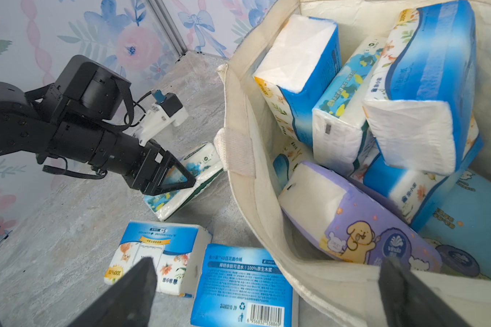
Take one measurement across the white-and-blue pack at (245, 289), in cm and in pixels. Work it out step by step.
Real size ≈ 13.5 cm
Edge pixels: (199, 281), (297, 299)
Size in the image = √((297 - 199)² + (299 - 281)²) = 100 px
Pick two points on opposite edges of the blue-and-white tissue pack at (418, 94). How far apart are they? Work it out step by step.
Real size ≈ 15.7 cm
Edge pixels: (407, 168), (433, 5)
Size in the image = √((433 - 407)² + (168 - 5)²) = 165 px
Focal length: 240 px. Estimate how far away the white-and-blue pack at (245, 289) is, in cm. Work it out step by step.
Distance = focal length × real size / size in the image = 240 × 13.5 / 100 = 32.4 cm
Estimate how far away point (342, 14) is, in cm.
30.7
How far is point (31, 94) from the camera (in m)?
0.29
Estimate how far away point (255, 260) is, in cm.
34.0
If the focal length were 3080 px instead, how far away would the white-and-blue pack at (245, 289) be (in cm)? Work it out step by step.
Distance = focal length × real size / size in the image = 3080 × 13.5 / 100 = 415.8 cm
